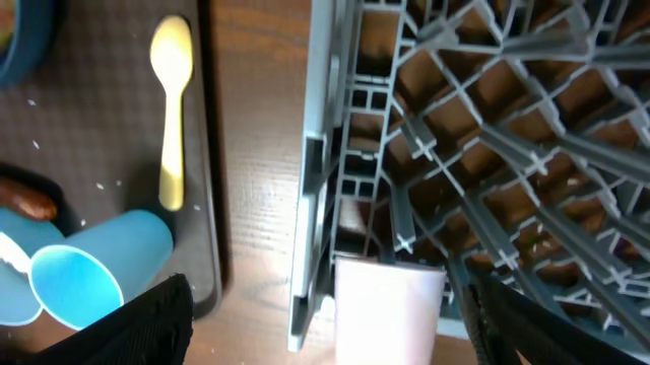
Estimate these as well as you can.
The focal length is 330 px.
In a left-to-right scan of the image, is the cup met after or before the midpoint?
Before.
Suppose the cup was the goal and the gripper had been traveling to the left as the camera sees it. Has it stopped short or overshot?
Stopped short.
